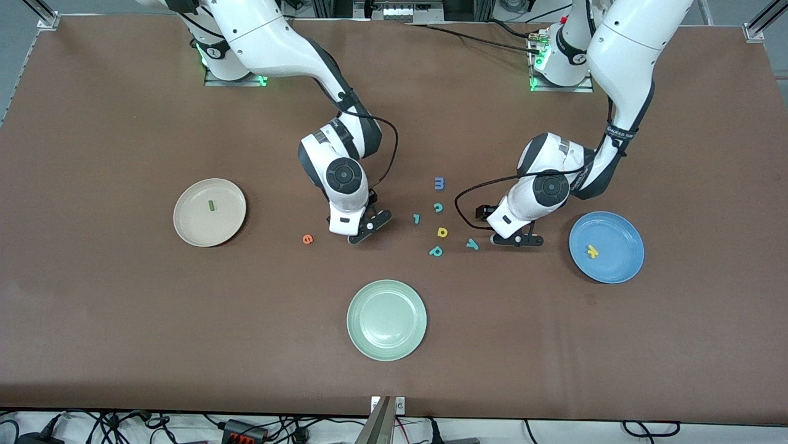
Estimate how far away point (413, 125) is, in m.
1.218
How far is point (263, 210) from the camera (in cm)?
113.3
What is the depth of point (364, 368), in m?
0.996
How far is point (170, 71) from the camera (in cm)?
128.3
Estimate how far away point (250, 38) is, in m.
0.677
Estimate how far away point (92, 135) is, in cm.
121.0
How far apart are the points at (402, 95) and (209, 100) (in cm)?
59.9
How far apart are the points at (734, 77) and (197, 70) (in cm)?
171.1
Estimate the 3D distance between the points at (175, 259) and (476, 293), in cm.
81.1
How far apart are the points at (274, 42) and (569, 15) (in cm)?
82.0
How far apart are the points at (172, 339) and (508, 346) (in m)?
0.844
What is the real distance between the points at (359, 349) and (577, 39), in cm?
101.0
